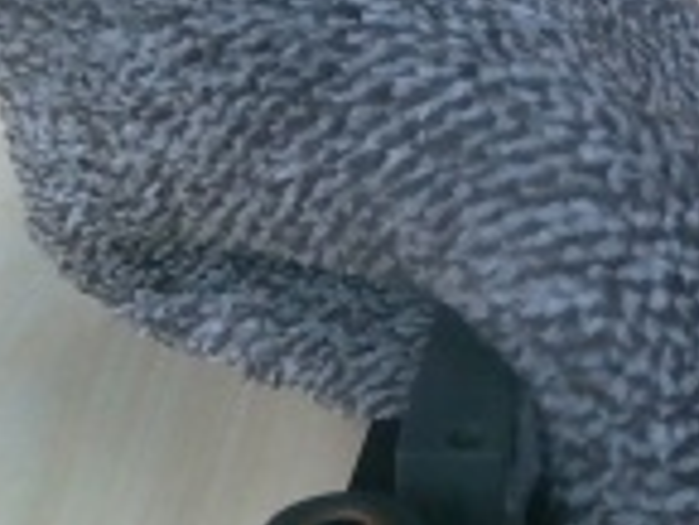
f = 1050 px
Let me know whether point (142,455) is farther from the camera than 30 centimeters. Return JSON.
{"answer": false}

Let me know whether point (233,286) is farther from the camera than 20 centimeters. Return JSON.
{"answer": false}

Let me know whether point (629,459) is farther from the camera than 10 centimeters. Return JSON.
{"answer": false}

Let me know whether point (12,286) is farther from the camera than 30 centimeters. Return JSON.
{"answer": false}

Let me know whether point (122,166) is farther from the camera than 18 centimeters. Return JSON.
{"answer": false}

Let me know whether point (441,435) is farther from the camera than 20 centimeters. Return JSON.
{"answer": false}

